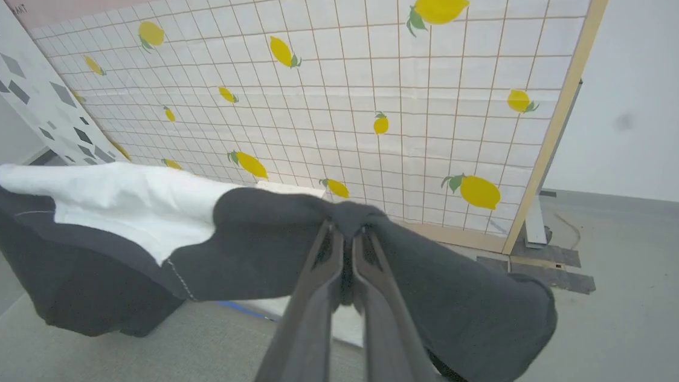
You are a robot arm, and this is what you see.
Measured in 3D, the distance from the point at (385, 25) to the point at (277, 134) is 356 mm.
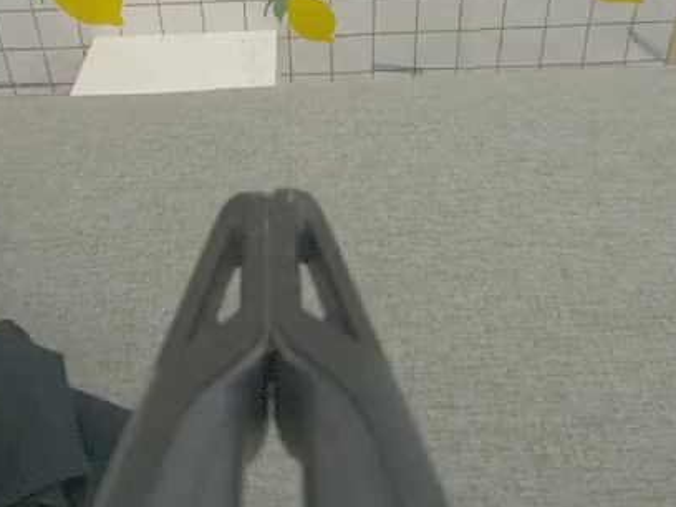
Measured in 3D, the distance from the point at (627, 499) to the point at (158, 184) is 220 mm.
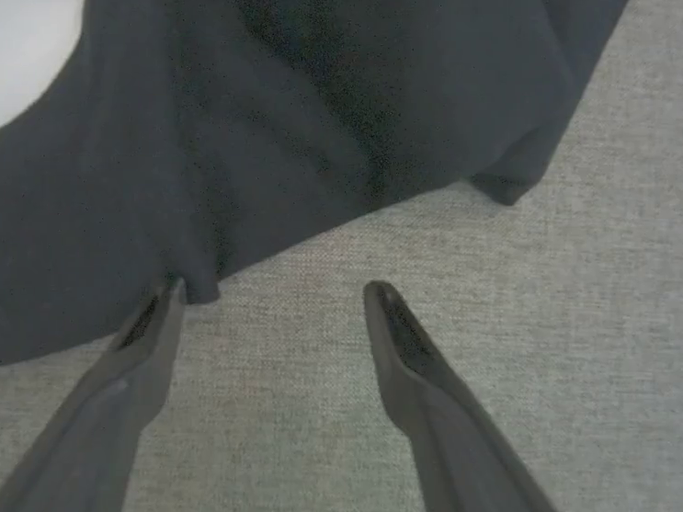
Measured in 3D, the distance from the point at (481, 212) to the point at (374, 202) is 32 mm.
